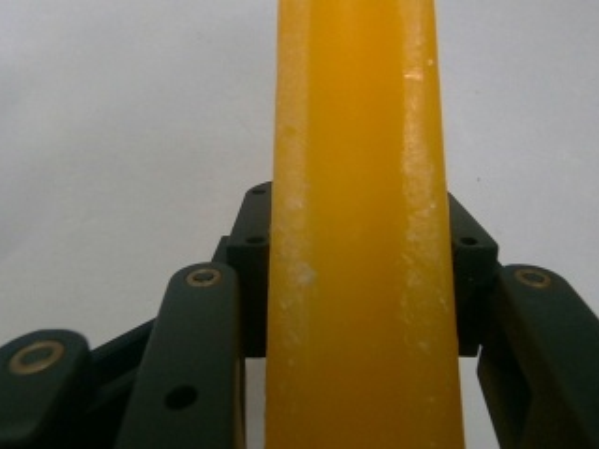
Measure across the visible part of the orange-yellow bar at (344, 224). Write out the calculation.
Real span ≈ 3.3 cm
Endpoints: (272, 224), (448, 224)
Span in the image = 448 - 272 = 176 px
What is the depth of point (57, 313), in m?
0.144
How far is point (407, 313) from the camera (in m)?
0.071
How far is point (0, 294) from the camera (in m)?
0.142
